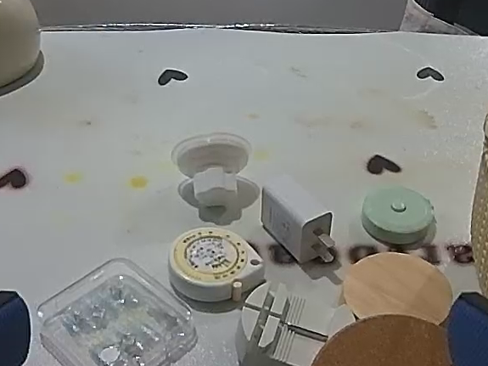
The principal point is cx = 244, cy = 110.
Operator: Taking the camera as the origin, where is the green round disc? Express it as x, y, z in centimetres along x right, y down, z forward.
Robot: 11.1, 4.4, 42.9
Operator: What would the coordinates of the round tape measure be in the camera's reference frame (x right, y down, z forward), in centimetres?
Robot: -1.6, 6.9, 38.6
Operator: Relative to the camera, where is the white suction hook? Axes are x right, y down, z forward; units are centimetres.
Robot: -1.8, 1.2, 44.4
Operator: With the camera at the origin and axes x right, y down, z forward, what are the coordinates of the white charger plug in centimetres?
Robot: 3.7, 4.1, 39.7
